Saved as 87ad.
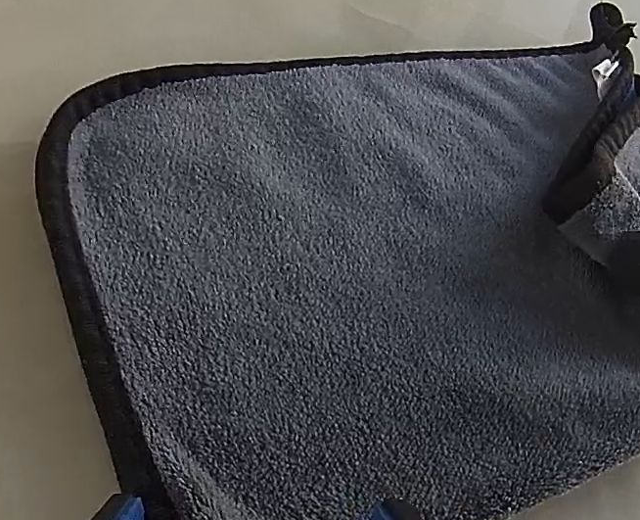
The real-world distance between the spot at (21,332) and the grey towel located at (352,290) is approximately 3.8 inches.
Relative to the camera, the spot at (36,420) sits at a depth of 7.1 inches.
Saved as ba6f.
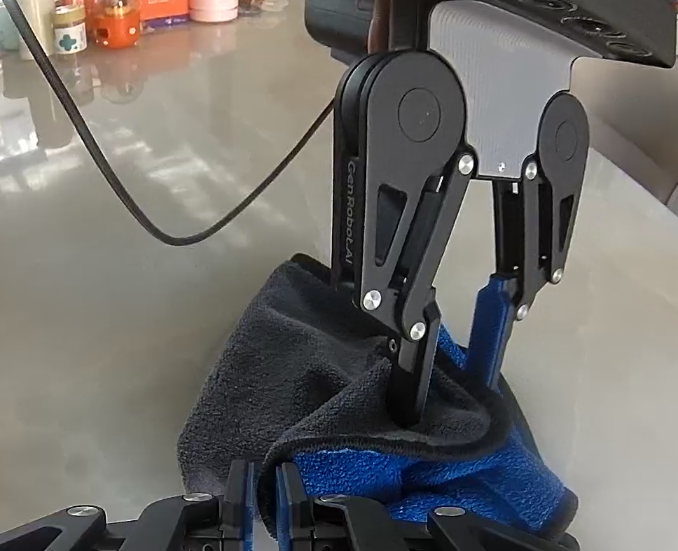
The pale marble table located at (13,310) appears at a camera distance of 12.1 inches.
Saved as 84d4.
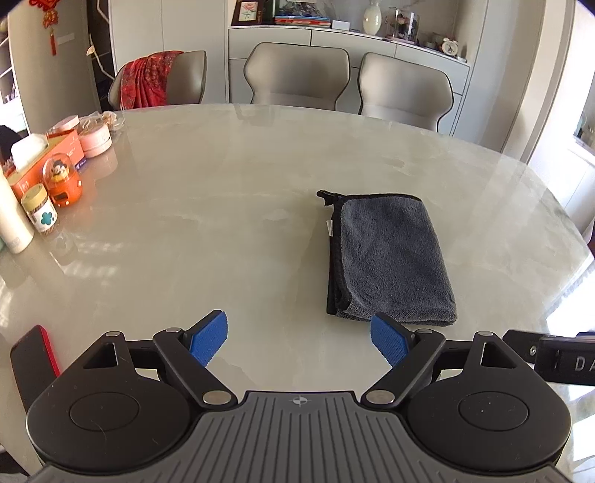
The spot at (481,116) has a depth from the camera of 49.3 inches.
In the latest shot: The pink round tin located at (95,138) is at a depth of 19.4 inches.
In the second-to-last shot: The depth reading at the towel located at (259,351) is 11.0 inches.
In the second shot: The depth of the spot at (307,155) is 19.6 inches.
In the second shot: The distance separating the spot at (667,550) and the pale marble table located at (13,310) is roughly 17.9 inches.
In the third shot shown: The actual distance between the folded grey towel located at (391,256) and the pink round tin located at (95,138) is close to 26.9 inches.
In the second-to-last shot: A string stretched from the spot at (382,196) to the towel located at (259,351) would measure 5.5 inches.
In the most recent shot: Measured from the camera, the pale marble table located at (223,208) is 16.2 inches away.
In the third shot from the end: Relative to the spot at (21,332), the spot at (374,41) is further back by 5.5 inches.
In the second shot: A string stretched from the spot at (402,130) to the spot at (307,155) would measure 13.8 inches.
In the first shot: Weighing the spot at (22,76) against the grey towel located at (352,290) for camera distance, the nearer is the grey towel located at (352,290).
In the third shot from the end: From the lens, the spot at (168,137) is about 9.2 inches away.
